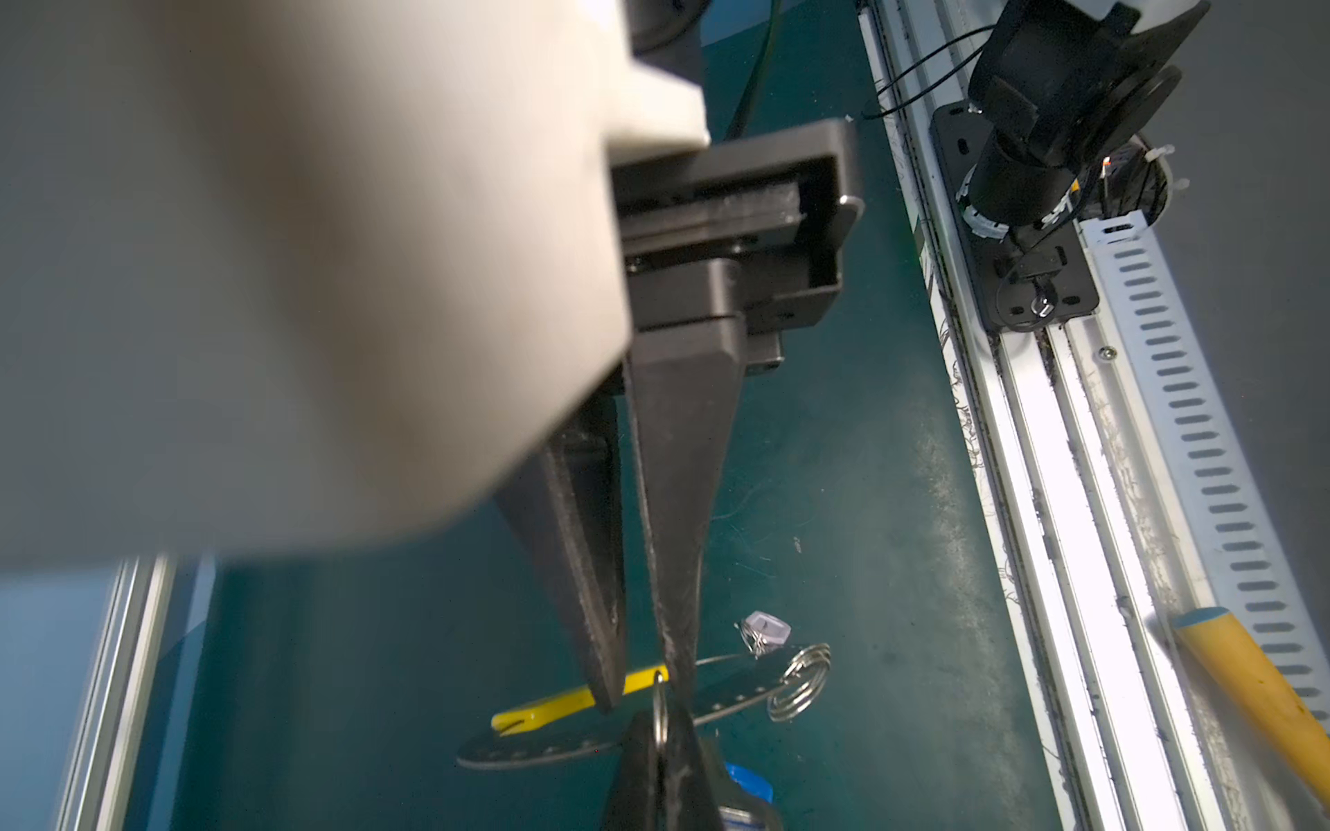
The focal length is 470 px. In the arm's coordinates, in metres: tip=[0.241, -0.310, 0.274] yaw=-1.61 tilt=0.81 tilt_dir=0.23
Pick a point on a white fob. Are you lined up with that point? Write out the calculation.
White fob: pixel (768, 629)
Going straight down, the gripper lands at: (751, 635)
Offset right in the image ≈ 0.013 m
Offset up in the image ≈ 0.004 m
Image right, in the arm's axes = (cos(yaw), sin(yaw)) = (cos(-1.61), sin(-1.61)) = (-0.039, -0.999)
Image up, in the arm's axes = (-sin(yaw), cos(yaw)) = (0.999, -0.039)
Move = offset right × image right + offset up × image up = 0.013 × (-0.039, -0.999) + 0.004 × (0.999, -0.039) = (0.003, -0.013) m
New position = tip + move = (0.241, -0.310) + (0.003, -0.013) = (0.244, -0.323) m
Distance to move = √(0.003² + (-0.013)²) = 0.013 m
Lined up (within 0.02 m)? 0.013 < 0.02, so yes
